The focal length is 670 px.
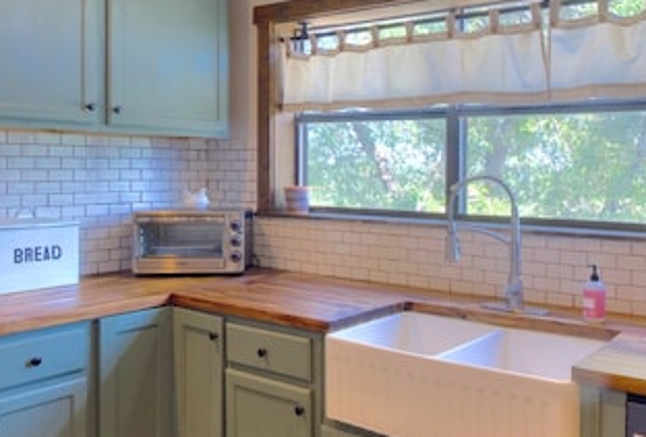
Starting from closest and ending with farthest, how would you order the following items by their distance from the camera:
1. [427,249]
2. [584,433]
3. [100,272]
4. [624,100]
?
[584,433], [624,100], [427,249], [100,272]

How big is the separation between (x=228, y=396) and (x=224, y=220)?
0.85m

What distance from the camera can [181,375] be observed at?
8.42 ft

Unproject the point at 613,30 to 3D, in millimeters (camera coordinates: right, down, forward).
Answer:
(951, -622, 2063)

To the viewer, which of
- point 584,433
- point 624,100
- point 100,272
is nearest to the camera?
point 584,433

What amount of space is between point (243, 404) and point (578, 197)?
53.4 inches

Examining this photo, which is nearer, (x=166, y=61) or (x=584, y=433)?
(x=584, y=433)

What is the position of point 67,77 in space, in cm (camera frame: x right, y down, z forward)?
(-90, -51, 265)

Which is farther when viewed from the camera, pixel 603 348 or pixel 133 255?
pixel 133 255

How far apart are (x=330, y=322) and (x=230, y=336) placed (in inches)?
17.6

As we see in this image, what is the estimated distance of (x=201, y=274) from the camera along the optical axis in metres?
2.99

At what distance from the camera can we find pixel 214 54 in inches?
124

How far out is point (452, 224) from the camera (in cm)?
223

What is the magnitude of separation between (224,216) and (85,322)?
79 cm

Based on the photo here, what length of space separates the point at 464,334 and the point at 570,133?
2.69 feet

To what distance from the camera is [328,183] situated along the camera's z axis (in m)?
3.13

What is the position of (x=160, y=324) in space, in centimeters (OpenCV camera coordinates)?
(-56, 38, 258)

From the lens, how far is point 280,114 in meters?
3.19

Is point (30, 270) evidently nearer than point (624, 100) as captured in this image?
No

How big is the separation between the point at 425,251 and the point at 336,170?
68cm

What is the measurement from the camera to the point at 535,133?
2.41 meters

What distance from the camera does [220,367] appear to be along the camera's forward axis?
2.42 m

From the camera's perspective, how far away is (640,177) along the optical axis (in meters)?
2.13
